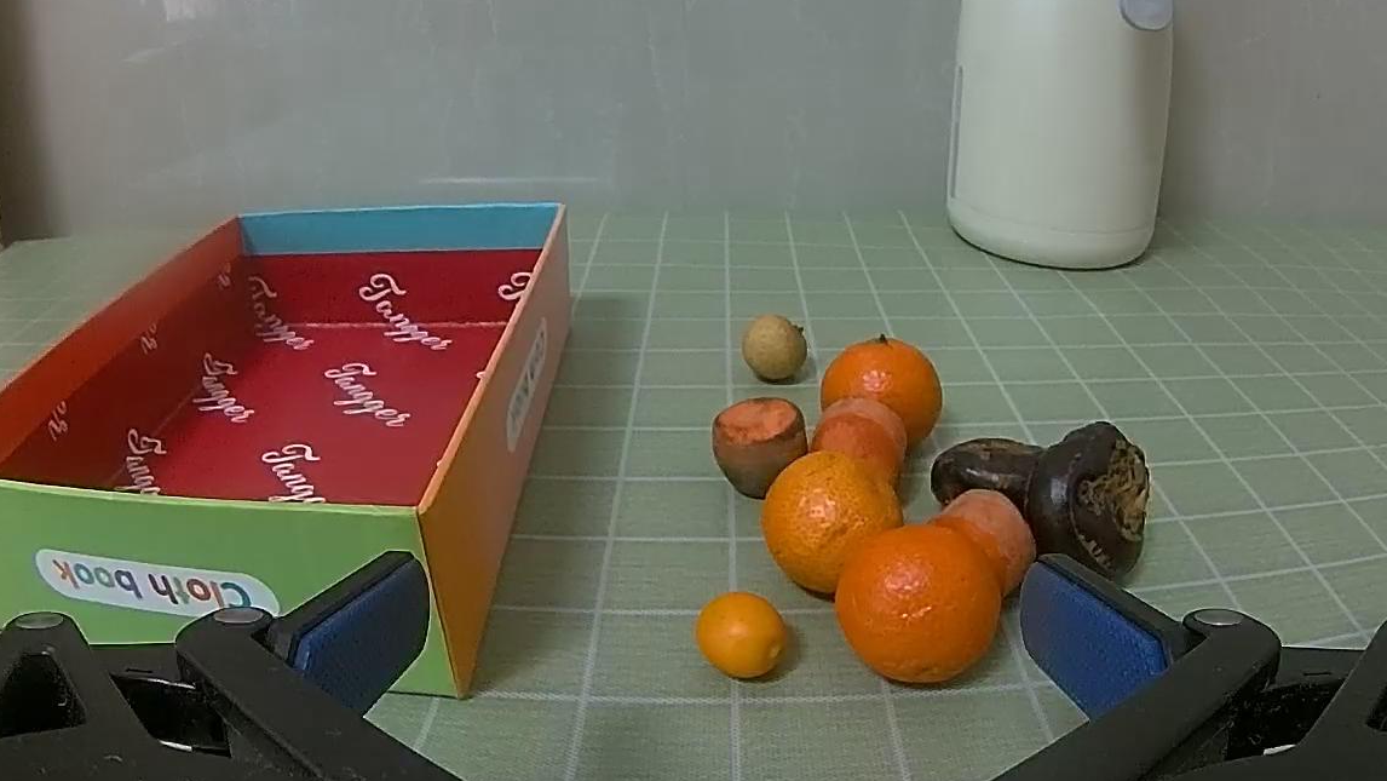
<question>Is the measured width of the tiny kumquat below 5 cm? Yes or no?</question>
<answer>Yes.</answer>
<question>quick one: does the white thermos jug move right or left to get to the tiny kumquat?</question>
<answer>Left.</answer>
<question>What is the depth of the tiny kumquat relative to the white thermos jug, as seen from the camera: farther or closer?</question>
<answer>Closer.</answer>
